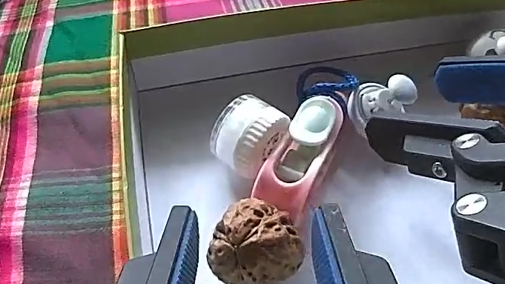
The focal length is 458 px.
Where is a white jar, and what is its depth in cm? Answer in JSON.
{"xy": [250, 123], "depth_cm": 15.8}
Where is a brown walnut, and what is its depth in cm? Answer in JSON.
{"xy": [253, 242], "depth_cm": 12.4}
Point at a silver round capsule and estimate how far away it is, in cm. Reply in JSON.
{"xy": [370, 98], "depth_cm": 17.7}
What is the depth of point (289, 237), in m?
0.13
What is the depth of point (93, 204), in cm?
16.6
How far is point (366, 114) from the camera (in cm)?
17.6
